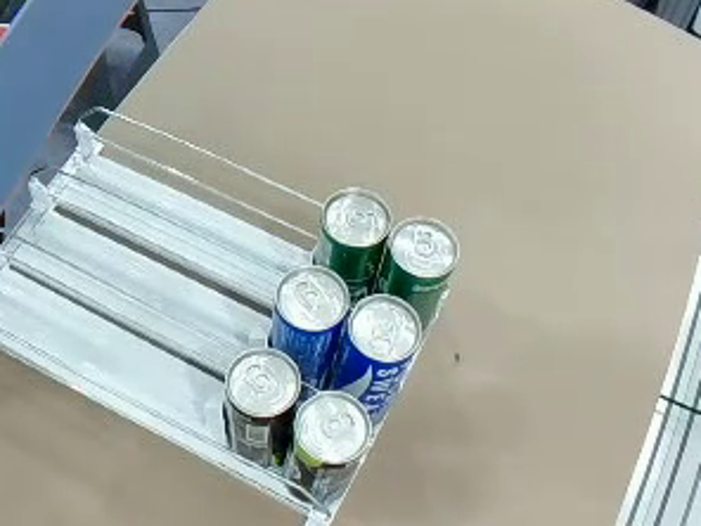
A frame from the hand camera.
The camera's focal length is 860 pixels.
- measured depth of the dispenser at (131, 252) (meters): 0.744
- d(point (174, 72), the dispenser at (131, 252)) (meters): 0.230
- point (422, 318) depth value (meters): 0.677
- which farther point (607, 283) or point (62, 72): point (607, 283)
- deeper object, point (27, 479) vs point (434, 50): point (434, 50)
